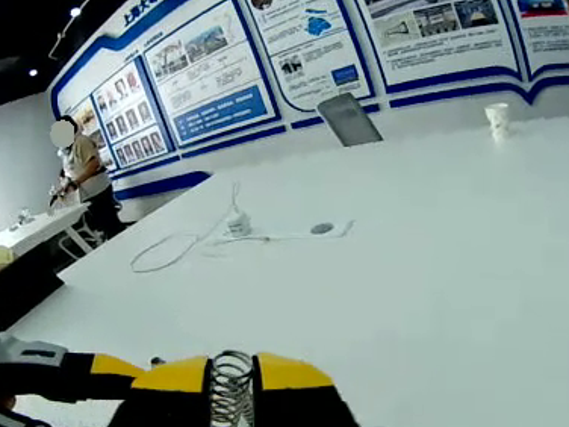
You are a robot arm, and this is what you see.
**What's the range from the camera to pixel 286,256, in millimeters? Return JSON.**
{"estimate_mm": 493}

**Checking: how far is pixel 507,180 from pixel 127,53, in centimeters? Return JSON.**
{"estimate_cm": 337.1}

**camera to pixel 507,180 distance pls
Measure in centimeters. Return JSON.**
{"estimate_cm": 47.8}

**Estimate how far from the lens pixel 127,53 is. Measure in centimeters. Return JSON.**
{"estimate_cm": 268.8}

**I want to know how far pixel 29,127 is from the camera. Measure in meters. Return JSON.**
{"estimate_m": 3.513}

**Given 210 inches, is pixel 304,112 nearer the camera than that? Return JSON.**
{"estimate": true}

